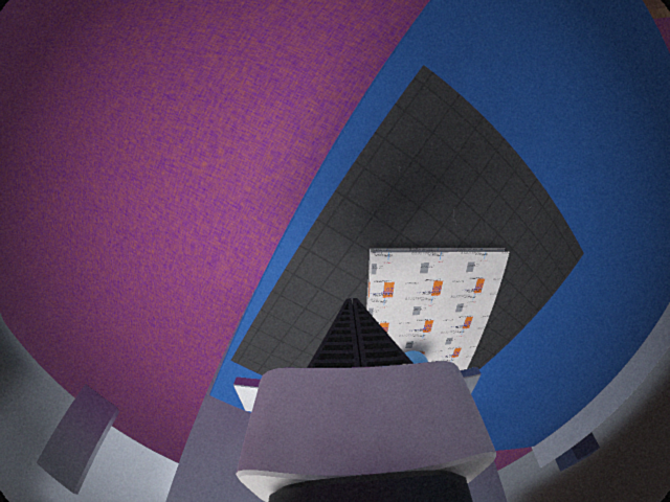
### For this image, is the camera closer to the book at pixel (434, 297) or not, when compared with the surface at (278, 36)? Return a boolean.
true

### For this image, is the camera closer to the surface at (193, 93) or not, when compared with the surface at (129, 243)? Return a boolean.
true

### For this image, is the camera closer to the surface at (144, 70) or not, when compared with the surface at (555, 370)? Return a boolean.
false

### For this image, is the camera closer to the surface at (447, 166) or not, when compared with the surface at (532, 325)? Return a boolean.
true

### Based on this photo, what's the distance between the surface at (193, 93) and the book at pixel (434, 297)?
92.5 cm

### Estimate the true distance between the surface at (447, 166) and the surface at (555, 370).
48.6 cm

